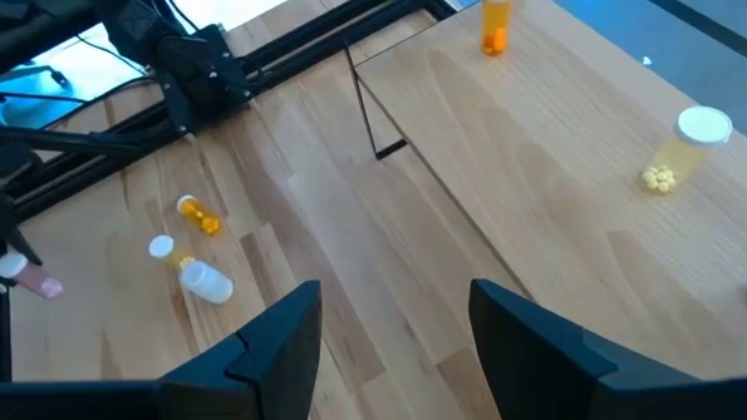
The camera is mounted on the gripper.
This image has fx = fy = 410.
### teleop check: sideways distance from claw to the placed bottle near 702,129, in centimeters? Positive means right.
18.5

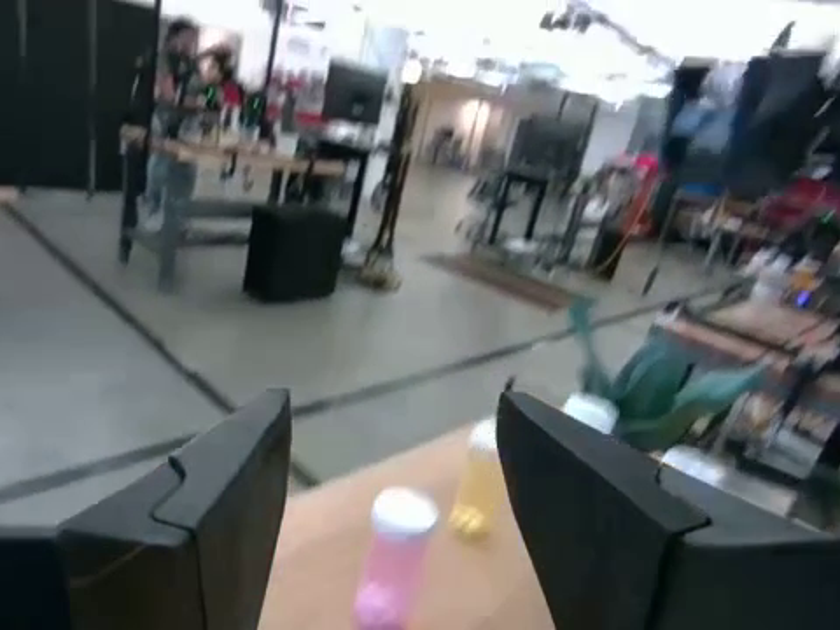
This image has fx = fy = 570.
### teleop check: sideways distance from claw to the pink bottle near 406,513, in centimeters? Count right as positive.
1.2

